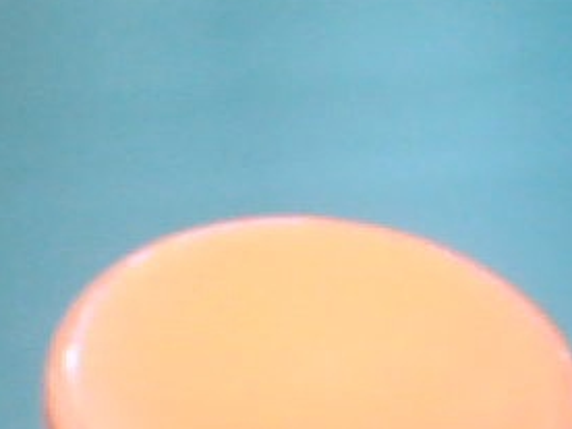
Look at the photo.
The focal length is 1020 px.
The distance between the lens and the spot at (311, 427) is 0.09 m.
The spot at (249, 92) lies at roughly 1.88 m from the camera.
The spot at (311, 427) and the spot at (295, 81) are 1.84 m apart.
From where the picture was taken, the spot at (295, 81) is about 1.91 m away.
